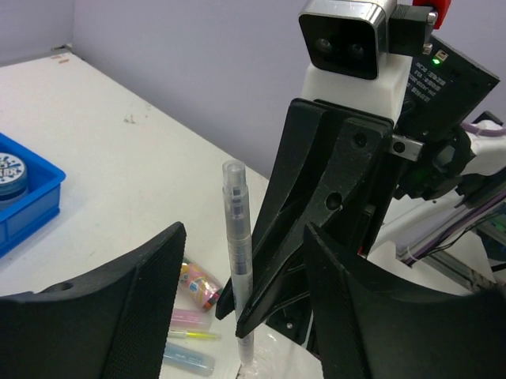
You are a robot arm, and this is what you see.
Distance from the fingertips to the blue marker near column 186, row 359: 343 mm.
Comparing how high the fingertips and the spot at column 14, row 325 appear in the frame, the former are higher.
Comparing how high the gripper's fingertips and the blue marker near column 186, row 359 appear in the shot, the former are higher.
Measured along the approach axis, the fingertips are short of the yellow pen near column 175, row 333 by 58 mm.
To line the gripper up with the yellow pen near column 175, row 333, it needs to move 108 mm left.
